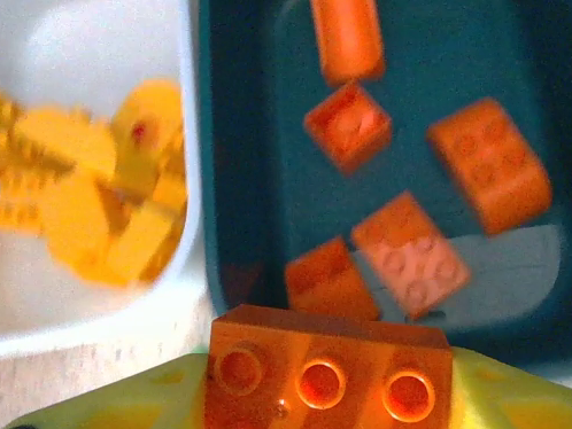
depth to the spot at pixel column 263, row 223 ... 221 millimetres
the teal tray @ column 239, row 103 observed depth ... 219 millimetres
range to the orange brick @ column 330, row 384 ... 81 millimetres
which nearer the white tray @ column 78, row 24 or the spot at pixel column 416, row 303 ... The spot at pixel column 416, row 303
